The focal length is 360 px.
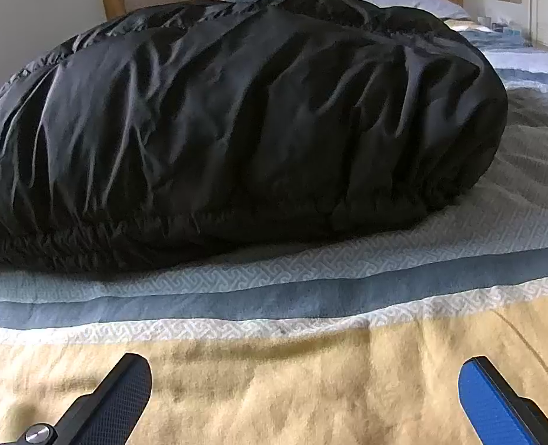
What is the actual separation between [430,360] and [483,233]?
0.100 metres

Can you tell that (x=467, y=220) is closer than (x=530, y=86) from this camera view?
Yes

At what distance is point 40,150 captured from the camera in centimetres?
20.7

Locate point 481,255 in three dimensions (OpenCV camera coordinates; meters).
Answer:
(0.125, 0.018, 0.194)

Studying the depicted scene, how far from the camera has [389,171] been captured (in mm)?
189

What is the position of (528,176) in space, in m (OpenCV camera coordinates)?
(0.209, -0.043, 0.246)

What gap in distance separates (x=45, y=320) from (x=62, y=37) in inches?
85.16

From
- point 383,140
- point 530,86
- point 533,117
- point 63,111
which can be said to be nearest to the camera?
point 383,140

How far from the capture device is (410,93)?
0.183 meters

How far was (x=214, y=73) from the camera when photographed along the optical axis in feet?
0.641

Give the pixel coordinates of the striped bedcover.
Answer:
(298, 294)

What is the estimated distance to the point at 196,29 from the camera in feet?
0.754

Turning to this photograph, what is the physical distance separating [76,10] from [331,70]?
215.4 cm

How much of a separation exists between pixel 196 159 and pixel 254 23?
111mm

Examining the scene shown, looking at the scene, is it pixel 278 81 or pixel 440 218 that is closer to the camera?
pixel 278 81

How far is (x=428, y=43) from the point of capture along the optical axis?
0.232 meters

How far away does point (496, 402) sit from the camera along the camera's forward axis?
7.4 cm

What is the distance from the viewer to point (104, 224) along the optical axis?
0.690 ft
